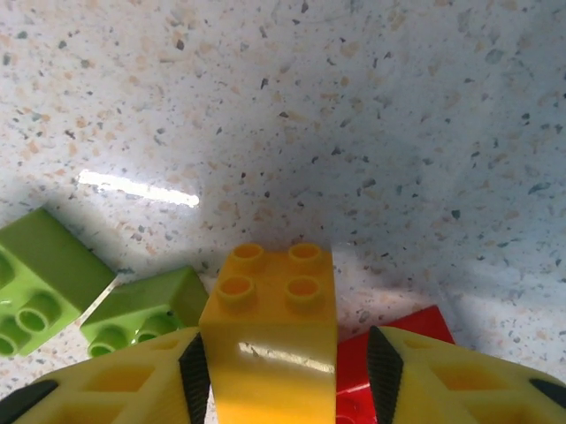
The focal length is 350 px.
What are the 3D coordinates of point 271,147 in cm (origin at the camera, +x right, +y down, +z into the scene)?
(-0.3, -1.8, 9.2)

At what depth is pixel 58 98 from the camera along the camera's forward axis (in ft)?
0.298

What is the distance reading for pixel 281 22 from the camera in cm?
7.9

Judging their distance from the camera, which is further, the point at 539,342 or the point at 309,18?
the point at 539,342

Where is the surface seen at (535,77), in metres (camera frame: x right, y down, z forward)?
(0.058, -0.032, 0.080)

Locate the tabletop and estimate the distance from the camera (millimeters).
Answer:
(354, 106), 86 millimeters

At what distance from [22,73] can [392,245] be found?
0.361 feet

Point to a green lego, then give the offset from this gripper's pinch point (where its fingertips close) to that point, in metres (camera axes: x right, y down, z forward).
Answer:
(142, 309), offset (-0.041, -0.008, 0.003)

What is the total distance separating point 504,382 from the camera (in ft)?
0.201

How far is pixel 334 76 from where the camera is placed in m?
0.083

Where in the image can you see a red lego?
(416, 326)

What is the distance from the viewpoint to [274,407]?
0.287ft

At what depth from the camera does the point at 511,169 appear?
0.089 metres

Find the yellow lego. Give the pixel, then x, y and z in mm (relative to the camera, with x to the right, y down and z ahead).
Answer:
(270, 336), at (-3, 27, 78)

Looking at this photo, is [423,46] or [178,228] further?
[178,228]

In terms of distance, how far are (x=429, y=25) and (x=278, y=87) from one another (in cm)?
3.7

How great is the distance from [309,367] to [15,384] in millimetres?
138

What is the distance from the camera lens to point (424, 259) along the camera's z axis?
10.2 centimetres

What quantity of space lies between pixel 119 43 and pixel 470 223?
103mm

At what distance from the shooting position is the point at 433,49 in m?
0.079
